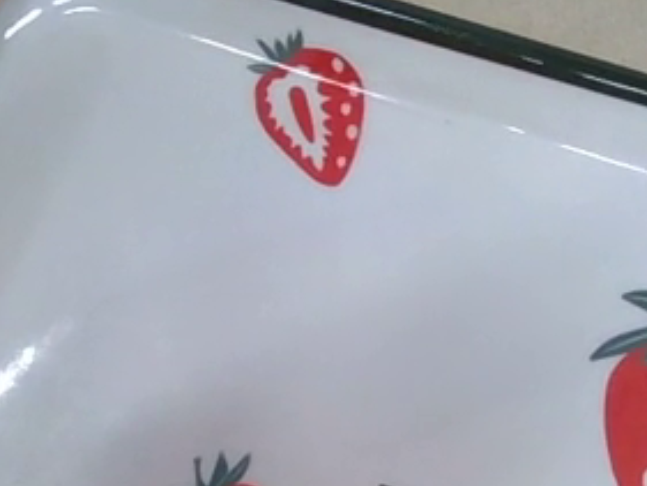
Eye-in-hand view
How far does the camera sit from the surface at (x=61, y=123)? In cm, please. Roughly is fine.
It's about 28 cm away.
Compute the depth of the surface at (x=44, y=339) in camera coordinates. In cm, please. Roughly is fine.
Somewhere near 26 cm.
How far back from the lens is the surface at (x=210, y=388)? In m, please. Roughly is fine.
Roughly 0.26 m from the viewpoint.
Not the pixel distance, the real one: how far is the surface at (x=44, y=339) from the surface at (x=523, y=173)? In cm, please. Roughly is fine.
Best guess: 14 cm.
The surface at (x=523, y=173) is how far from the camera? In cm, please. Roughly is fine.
It's 28 cm away.
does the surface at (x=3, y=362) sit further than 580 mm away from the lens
nope
